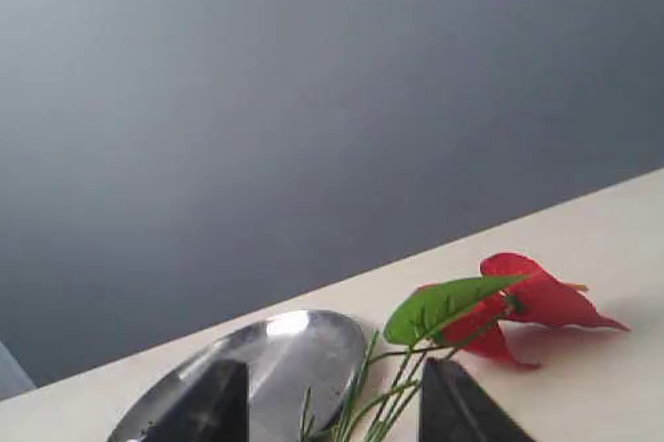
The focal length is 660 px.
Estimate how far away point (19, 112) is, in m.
1.075
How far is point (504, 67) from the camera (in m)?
0.880
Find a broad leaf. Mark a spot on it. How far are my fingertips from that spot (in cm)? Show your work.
Where the fingertips would meet: pixel (335, 405), depth ≈ 12.0 cm
Broad leaf: pixel (442, 304), depth ≈ 44.6 cm
Forward = object depth - fingertip depth = 44.6 - 12.0 = 32.6 cm
Right of the fingertips ≈ 7.1 cm
Down from the fingertips ≈ 1.8 cm
Straight-line distance = √(forward² + right² + down²) = √(32.6² + 7.1² + 1.8²) = 33.4 cm
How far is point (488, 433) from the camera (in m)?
0.090
